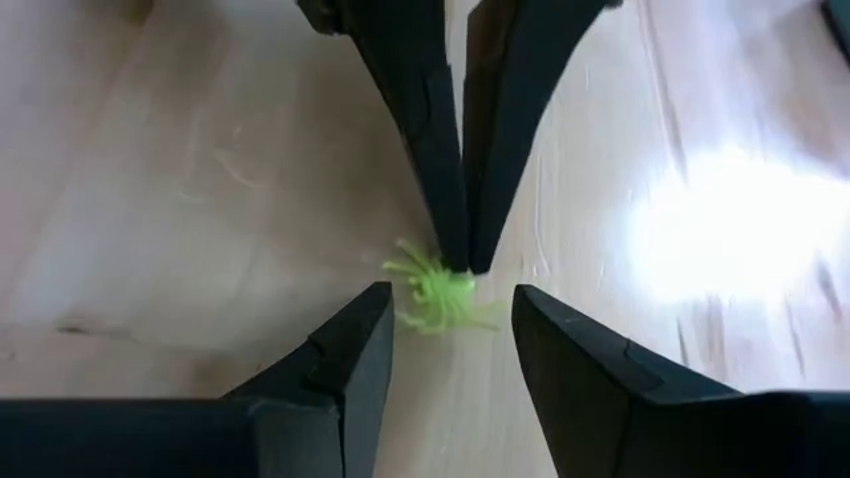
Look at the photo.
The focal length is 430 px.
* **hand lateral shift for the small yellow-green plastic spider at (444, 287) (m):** left by 0.005
